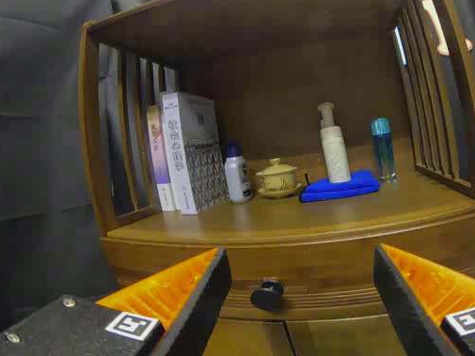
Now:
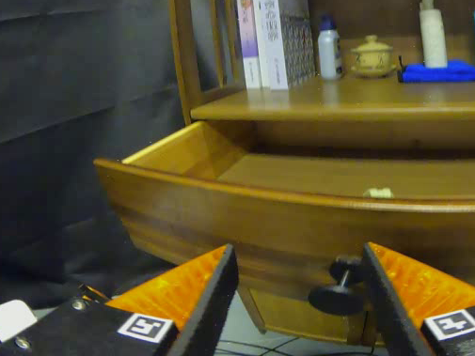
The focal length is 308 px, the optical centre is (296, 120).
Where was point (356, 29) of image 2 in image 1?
[263, 150]
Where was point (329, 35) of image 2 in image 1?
[235, 161]
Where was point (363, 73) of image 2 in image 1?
[269, 195]
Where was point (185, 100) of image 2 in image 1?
[101, 223]
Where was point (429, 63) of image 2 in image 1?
[332, 178]
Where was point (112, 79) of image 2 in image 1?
[44, 185]
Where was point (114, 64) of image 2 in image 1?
[46, 170]
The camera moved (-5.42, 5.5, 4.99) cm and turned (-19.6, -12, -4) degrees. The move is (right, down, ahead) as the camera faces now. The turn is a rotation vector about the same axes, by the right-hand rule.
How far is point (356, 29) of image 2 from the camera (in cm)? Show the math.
In image 1: (263, 150)
Lens distortion: too large to triangulate
Depth by eye ~ 63.0 cm
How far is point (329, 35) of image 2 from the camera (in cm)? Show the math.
In image 1: (235, 161)
Lens distortion: too large to triangulate
Depth by eye ~ 52.6 cm
